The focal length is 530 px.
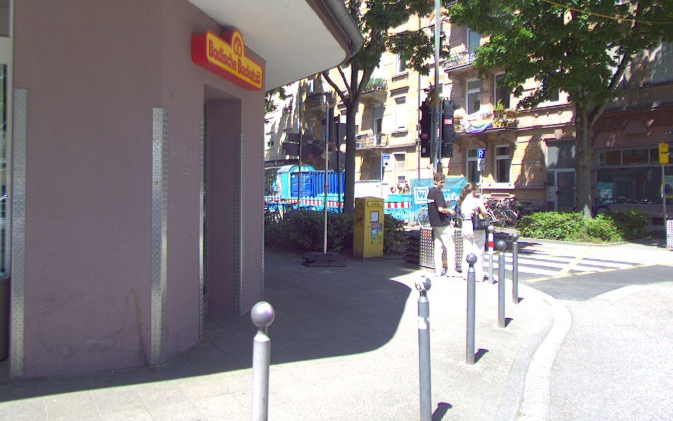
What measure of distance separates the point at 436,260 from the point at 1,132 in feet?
24.9

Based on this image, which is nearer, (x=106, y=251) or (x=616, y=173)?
(x=106, y=251)

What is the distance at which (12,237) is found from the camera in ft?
11.6

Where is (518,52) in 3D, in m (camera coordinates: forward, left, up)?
(17.85, -5.82, 4.93)

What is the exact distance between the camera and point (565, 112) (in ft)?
82.5

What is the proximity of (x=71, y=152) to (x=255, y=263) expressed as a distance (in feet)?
19.7

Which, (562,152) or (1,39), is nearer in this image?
(1,39)

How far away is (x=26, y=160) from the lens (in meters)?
3.55

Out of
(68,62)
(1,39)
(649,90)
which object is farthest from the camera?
(649,90)

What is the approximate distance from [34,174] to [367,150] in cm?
3401

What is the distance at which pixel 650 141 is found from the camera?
73.2 feet

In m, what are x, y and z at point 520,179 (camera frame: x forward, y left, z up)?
(27.35, -8.89, 1.49)

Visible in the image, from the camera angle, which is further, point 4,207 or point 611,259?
point 611,259

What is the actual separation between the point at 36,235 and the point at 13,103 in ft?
3.02

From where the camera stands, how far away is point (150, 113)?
4.24m

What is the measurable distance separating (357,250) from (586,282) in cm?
401

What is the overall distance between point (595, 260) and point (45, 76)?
37.3 ft

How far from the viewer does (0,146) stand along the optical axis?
136 inches

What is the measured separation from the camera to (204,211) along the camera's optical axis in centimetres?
573

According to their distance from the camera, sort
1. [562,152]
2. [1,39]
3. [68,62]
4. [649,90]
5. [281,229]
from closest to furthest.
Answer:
[1,39]
[68,62]
[281,229]
[649,90]
[562,152]

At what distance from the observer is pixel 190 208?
5790 millimetres

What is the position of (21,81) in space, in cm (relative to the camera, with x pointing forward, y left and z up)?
(352, 222, 87)

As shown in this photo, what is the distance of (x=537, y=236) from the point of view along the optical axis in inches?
714
